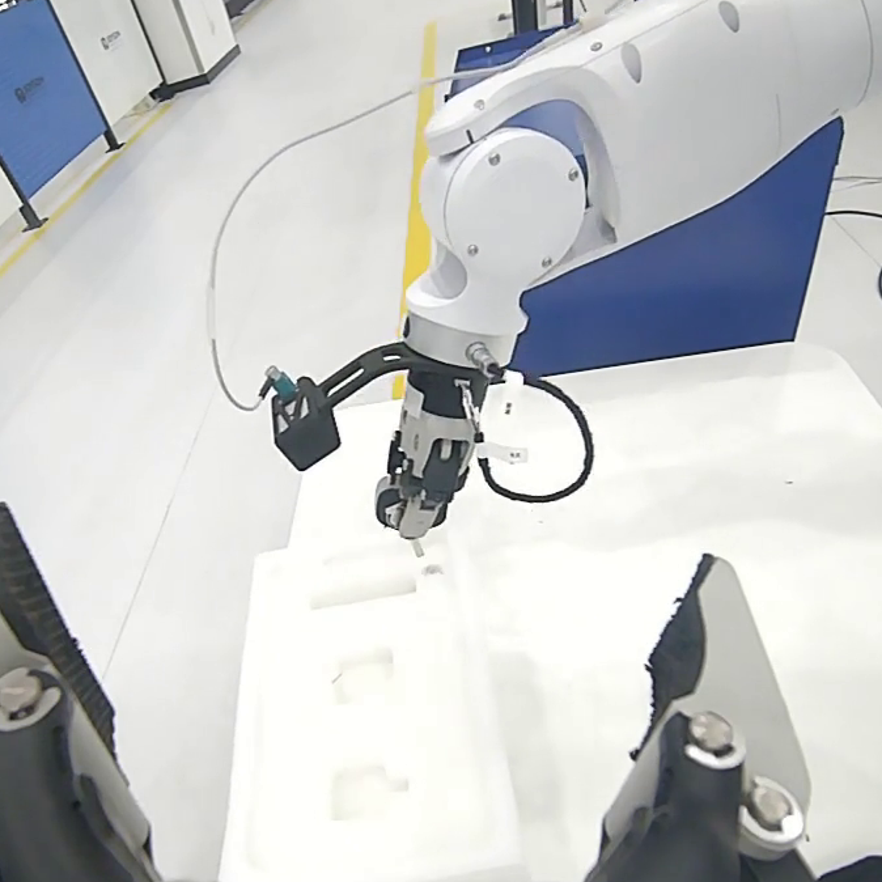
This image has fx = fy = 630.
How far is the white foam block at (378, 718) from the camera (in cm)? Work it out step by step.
Actual size ≈ 19.3 cm
Edge pixels: (235, 737), (494, 703)
Size in pixels = √((494 − 235)² + (737 − 703)²) = 261 px
Depth = focal length × actual size / size in pixels = 630 × 19.3 / 261 = 46.6 cm
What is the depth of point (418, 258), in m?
2.358
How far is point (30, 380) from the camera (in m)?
2.445
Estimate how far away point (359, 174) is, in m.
3.090
